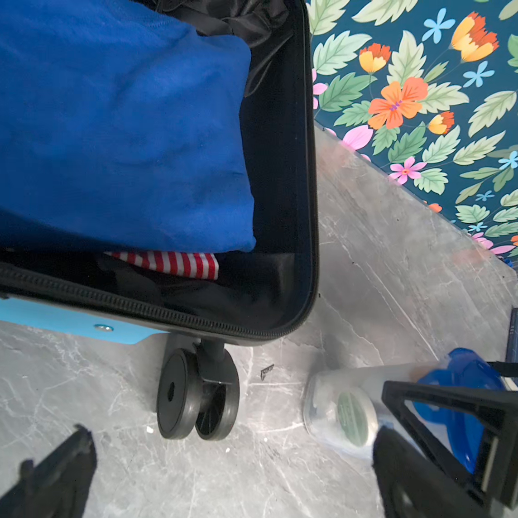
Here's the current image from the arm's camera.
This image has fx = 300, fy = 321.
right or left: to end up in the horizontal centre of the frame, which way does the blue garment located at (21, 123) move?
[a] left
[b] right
[b]
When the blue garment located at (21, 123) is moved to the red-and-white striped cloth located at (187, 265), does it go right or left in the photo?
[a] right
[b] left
[a]
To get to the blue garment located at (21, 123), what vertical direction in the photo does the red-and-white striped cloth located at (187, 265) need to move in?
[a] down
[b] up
[b]
